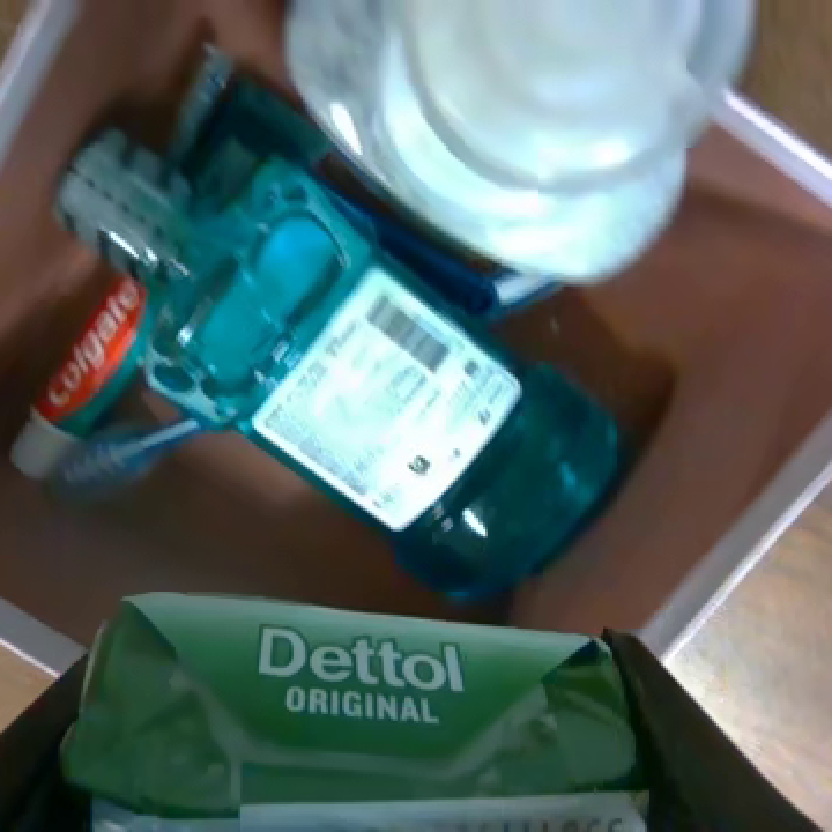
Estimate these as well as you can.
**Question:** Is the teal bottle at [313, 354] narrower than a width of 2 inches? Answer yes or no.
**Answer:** No

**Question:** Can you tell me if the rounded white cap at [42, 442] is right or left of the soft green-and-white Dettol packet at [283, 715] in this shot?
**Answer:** Left

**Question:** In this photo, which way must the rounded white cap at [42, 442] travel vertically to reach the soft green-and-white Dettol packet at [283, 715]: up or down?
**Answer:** Down

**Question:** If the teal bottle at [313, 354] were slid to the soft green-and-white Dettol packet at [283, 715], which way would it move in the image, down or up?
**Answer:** Down

